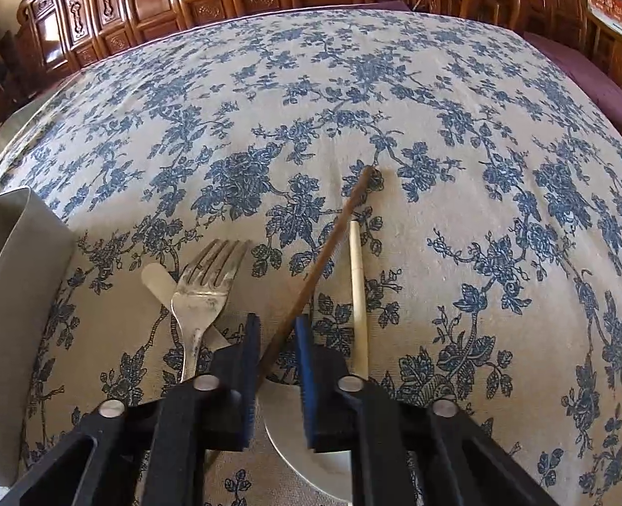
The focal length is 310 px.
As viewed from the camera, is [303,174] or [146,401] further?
[303,174]

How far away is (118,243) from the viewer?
170 mm

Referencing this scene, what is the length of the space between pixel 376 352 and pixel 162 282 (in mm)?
109

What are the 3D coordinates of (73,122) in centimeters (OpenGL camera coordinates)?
(-33.5, 19.0, -31.0)

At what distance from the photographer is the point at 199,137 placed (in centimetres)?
22.2

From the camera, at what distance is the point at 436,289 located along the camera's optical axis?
0.14 meters

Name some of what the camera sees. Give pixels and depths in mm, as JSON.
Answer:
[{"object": "tarnished steel fork", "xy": [204, 292], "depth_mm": 130}, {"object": "dark brown wooden chopstick", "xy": [319, 266], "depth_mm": 146}]

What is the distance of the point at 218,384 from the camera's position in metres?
0.07

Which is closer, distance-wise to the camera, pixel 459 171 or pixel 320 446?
pixel 320 446

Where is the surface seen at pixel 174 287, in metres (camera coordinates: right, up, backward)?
(-0.066, -0.017, -0.139)

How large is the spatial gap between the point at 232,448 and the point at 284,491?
0.187ft

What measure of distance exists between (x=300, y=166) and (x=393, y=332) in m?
0.12

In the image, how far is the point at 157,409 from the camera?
67 millimetres

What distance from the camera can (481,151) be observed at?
18.6 centimetres

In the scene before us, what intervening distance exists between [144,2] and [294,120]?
1.32 m

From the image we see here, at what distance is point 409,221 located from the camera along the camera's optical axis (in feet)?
0.52

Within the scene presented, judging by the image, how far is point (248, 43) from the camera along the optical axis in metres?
0.35

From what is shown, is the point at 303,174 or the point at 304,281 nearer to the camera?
the point at 304,281
